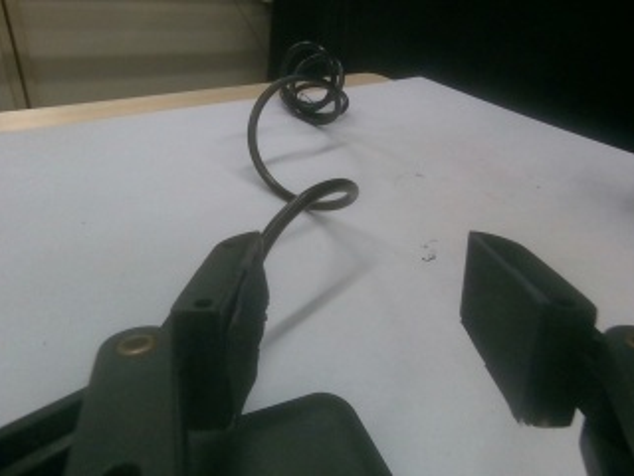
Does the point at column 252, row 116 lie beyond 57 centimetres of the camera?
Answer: no
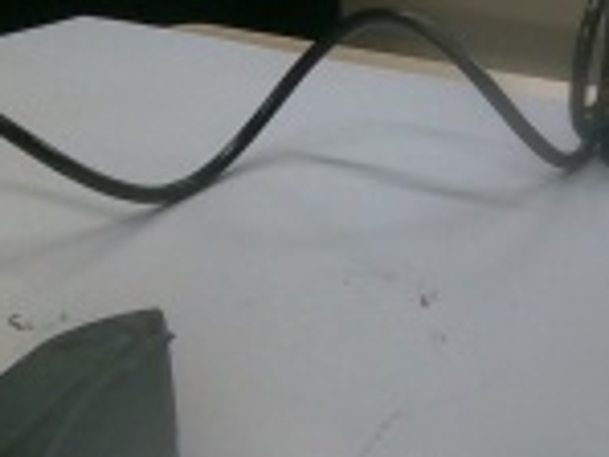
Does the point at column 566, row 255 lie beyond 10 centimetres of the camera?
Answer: yes
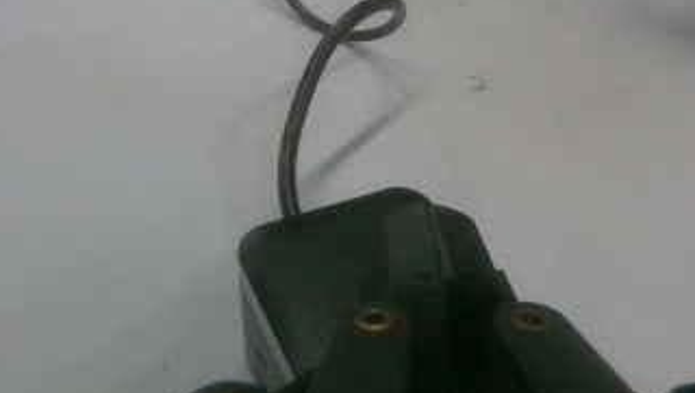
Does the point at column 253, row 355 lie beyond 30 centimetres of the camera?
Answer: no
